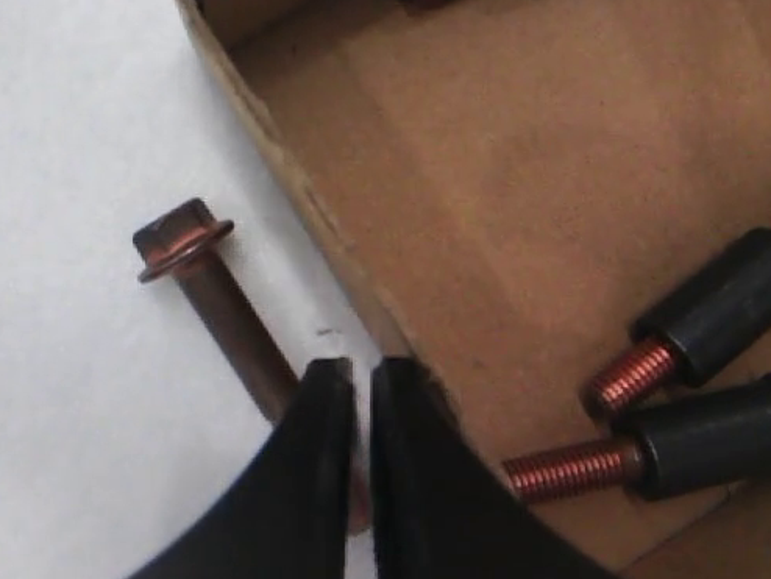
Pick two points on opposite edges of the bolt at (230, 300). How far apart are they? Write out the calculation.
Real span ≈ 3.9 cm
Opposite edges: (157, 220), (289, 364)
Span in the image = √((289 - 157)² + (364 - 220)²) = 195 px
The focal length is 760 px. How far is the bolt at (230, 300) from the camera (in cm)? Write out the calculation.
Depth = focal length × real span / span in the image = 760 × 3.9 / 195 = 15.2 cm
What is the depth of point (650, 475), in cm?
16.3
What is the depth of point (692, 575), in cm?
15.9
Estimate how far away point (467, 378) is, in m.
0.170
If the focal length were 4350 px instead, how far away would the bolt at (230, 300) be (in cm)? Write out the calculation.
Depth = focal length × real span / span in the image = 4350 × 3.9 / 195 = 87.0 cm
